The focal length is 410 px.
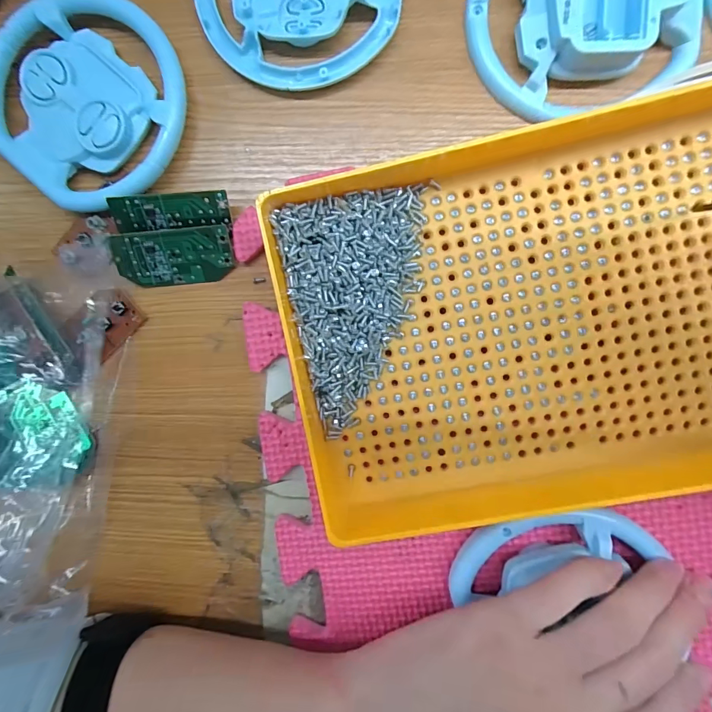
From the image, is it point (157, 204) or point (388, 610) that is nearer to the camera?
point (157, 204)

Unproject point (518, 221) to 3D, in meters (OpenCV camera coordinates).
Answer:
(0.071, -0.060, 0.186)

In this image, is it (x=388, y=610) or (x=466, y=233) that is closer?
(x=466, y=233)

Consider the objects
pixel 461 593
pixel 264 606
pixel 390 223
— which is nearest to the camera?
pixel 390 223

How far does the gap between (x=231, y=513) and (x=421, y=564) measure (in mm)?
102

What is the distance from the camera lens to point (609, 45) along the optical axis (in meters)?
0.17

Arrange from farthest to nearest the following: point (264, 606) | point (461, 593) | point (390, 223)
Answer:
point (264, 606), point (461, 593), point (390, 223)

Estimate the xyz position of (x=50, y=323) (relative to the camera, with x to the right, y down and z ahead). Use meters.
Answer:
(-0.158, -0.017, 0.200)

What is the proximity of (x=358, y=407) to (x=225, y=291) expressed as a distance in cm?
9.2

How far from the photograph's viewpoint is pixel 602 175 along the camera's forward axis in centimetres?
18.4

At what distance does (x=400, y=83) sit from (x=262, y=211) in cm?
10.0

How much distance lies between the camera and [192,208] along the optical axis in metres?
0.19

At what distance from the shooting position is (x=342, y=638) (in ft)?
0.74

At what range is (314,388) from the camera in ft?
0.61

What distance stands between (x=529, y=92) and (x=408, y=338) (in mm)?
126

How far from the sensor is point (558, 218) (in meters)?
0.18

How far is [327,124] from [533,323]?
0.14 m

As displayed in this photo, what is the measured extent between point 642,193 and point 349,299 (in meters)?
0.13

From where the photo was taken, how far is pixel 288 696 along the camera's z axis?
18.0 centimetres

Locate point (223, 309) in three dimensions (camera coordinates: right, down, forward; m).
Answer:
(-0.071, -0.025, 0.212)

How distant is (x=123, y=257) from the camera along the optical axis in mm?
195

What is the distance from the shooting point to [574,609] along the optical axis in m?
0.18
